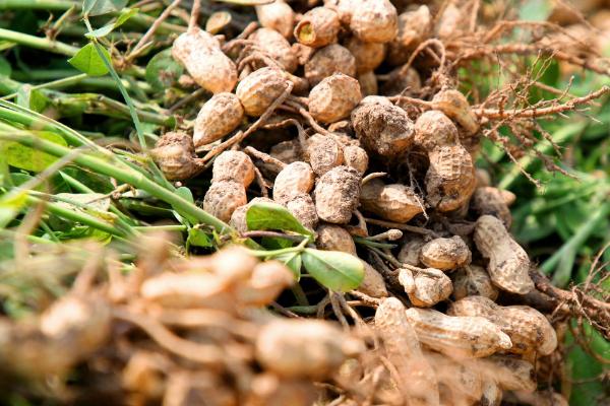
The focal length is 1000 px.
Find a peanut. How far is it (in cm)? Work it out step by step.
Pixel: (458, 334)
Edges: (407, 318), (510, 346)
Span in pixels = sqrt((510 - 407)^2 + (346 - 318)^2) = 107 px
True span: about 3.7 cm
Distance from the camera = focal length * true span / span in pixels = 1000 * 3.7 / 107 = 34.6 cm
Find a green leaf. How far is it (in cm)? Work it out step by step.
Pixel: (273, 218)
Edges: (247, 211), (312, 233)
Span in pixels = sqrt((312 - 247)^2 + (233 - 211)^2) = 69 px
True span: about 2.3 cm
Distance from the camera = focal length * true span / span in pixels = 1000 * 2.3 / 69 = 33.3 cm
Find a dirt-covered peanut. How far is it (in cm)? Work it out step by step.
Pixel: (512, 323)
Edges: (454, 301), (556, 343)
Span in pixels = sqrt((556 - 454)^2 + (343 - 301)^2) = 110 px
True span: about 3.9 cm
Distance from the camera = focal length * true span / span in pixels = 1000 * 3.9 / 110 = 35.5 cm
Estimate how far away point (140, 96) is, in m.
0.402
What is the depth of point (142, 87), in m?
0.407
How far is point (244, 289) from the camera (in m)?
0.274
